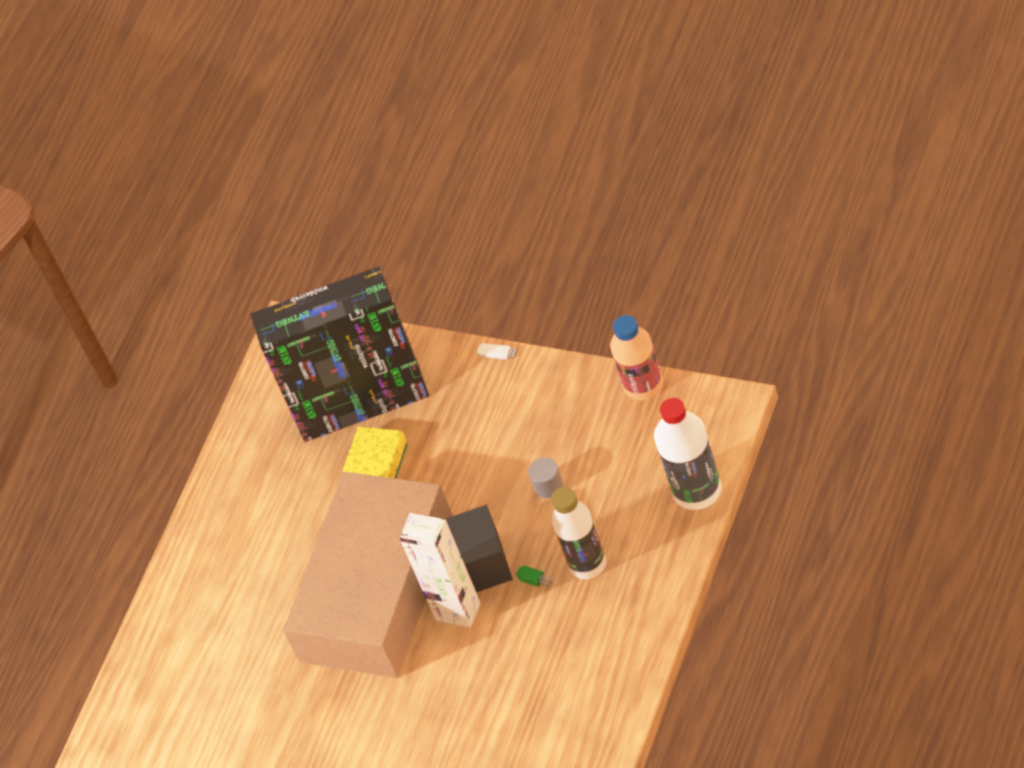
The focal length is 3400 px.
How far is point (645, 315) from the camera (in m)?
5.441
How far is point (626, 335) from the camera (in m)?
4.170
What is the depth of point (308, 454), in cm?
432.6
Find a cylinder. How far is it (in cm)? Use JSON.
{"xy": [545, 476], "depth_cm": 418.2}
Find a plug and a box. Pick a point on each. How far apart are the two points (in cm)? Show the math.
Plug: at (534, 576), depth ≈ 412.9 cm
Box: at (440, 569), depth ≈ 402.1 cm
Offset across the image ≈ 11.3 cm
Depth offset = 412.9 - 402.1 = 10.8 cm
Distance = sqrt(offset across the image^2 + depth offset^2) = sqrt(11.3^2 + 10.8^2) = 15.6 cm
